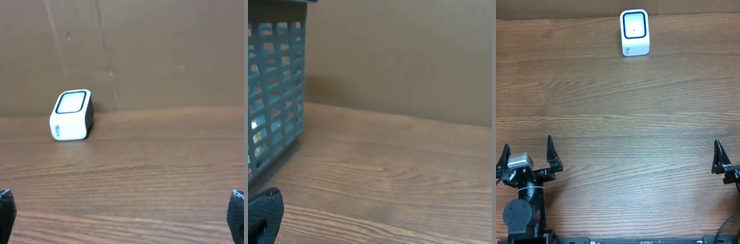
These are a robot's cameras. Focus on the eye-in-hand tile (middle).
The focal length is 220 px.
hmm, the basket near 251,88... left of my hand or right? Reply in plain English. From the hand's current position, the basket near 251,88 is to the left.
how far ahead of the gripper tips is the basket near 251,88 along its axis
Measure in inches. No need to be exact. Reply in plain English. The axial distance from the jaws to the basket near 251,88 is 8 inches.
